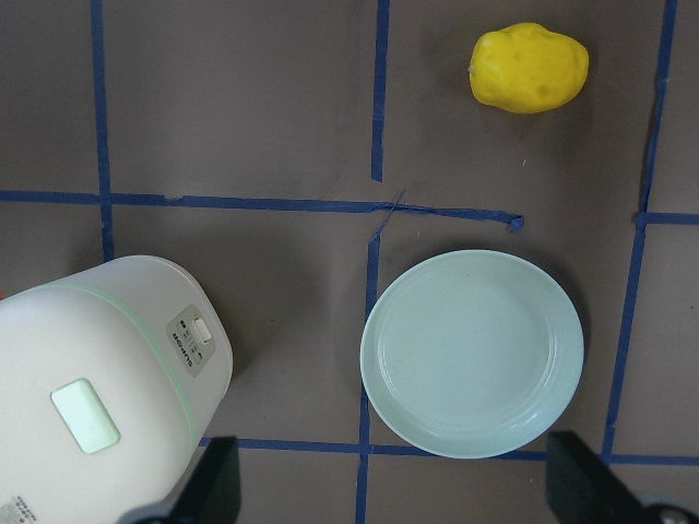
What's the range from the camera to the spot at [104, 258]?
Maybe 468 mm.
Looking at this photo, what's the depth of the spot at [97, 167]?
I'd say 452 mm.
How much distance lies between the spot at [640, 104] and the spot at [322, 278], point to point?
About 314 mm apart.
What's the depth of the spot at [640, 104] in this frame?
Looks like 427 mm.
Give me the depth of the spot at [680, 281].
Close to 457 mm.
